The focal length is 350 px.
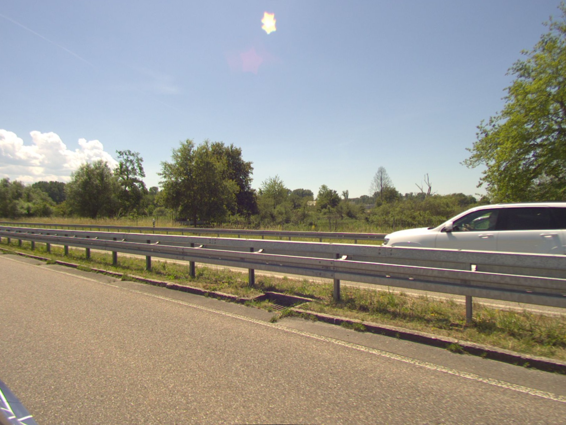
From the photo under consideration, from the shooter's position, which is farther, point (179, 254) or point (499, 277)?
point (179, 254)

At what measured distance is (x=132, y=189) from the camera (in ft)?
242

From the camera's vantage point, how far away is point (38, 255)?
13028 millimetres

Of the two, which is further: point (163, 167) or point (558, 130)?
point (163, 167)

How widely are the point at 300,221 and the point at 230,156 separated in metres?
17.5

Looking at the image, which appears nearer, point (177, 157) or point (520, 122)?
point (520, 122)

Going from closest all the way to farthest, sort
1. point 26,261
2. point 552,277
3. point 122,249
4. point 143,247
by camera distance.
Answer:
1. point 552,277
2. point 143,247
3. point 122,249
4. point 26,261

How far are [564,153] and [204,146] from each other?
3121 cm

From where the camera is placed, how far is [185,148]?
127 ft

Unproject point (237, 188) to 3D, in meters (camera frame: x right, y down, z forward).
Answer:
(-5.28, -2.62, 40.10)

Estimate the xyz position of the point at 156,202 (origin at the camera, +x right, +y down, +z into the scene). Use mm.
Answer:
(-13385, -1039, 36854)

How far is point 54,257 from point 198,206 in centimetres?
2663

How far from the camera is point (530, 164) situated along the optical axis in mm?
21322

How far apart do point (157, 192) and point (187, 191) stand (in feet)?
14.1

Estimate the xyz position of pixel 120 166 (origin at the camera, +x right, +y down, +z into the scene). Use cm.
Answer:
(-3539, -964, 7606)

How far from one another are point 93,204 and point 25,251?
4935cm

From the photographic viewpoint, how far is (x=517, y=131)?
2048 cm

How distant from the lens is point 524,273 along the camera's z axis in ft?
13.2

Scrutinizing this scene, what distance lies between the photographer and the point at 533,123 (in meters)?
21.2

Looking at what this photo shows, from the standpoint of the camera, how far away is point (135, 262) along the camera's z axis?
36.4 ft

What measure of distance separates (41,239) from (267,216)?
46.5 m

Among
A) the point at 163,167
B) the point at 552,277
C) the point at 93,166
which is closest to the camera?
the point at 552,277

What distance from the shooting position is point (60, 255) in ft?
43.8
